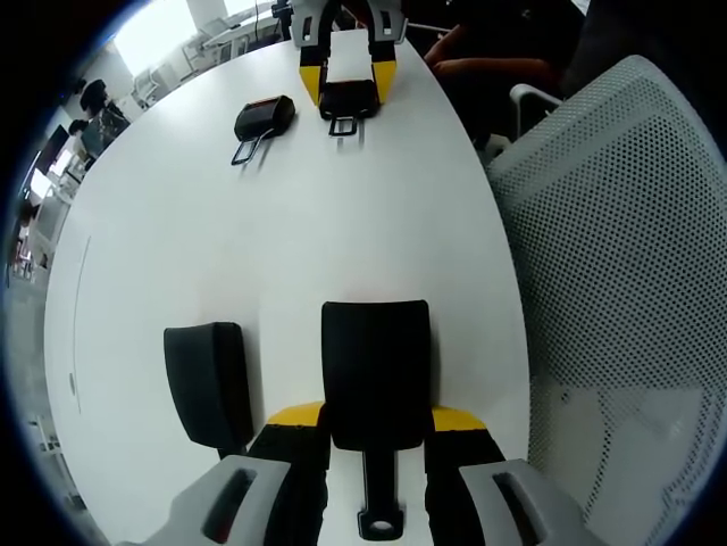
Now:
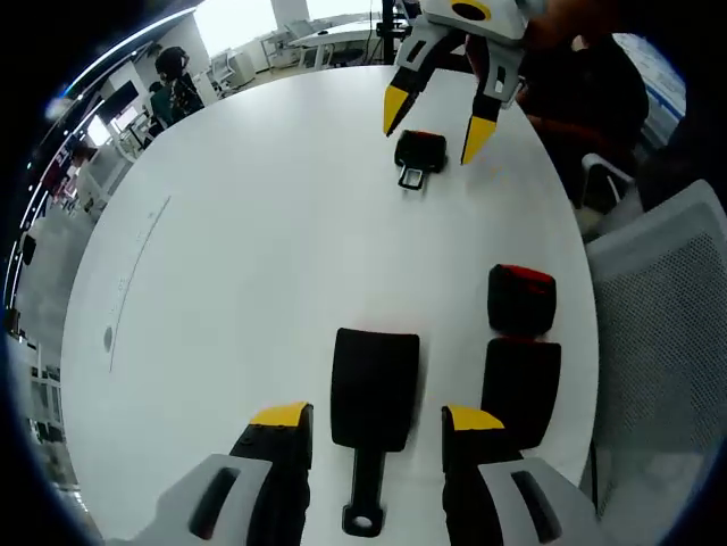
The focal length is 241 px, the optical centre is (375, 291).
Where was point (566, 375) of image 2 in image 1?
[463, 342]
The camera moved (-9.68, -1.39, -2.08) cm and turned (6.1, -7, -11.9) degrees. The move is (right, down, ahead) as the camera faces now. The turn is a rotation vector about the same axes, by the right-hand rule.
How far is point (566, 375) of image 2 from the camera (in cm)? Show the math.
Same point in image 1: (463, 342)
Lens distortion: too large to triangulate
Depth ≈ 14.1 cm
